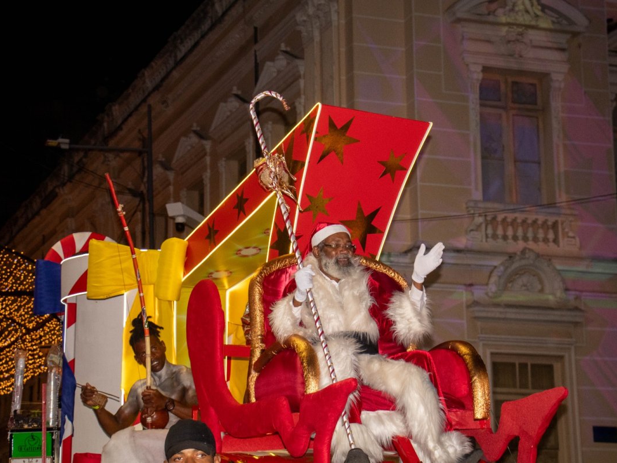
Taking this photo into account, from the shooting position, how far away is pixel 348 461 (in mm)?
5035

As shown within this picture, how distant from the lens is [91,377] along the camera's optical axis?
8592mm

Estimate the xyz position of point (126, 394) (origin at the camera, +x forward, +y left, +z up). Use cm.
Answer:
(843, 153, -137)

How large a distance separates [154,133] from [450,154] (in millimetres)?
9353

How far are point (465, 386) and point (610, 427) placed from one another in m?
8.00

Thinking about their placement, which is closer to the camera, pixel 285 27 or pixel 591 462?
pixel 591 462

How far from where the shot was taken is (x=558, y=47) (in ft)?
46.0

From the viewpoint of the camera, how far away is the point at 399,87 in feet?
44.0

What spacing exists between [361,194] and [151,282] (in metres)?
2.34

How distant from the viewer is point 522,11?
13815 millimetres

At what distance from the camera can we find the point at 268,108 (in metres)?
15.9

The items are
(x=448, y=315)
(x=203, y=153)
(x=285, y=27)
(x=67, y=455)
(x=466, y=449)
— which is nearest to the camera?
(x=466, y=449)

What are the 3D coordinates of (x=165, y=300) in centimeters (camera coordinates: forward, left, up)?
(853, 122, -59)

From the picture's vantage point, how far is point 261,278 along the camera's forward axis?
6.52 m

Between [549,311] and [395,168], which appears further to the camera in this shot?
[549,311]

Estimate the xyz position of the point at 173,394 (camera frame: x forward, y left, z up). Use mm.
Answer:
(7726, 1042, -1258)

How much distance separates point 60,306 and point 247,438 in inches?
147

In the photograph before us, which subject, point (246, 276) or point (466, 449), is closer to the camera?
point (466, 449)

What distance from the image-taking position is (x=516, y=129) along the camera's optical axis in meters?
14.1

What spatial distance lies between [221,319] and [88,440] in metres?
3.04

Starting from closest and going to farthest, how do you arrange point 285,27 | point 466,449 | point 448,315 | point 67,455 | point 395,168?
point 466,449 → point 395,168 → point 67,455 → point 448,315 → point 285,27

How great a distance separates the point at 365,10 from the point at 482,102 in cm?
207

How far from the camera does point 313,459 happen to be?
5230mm
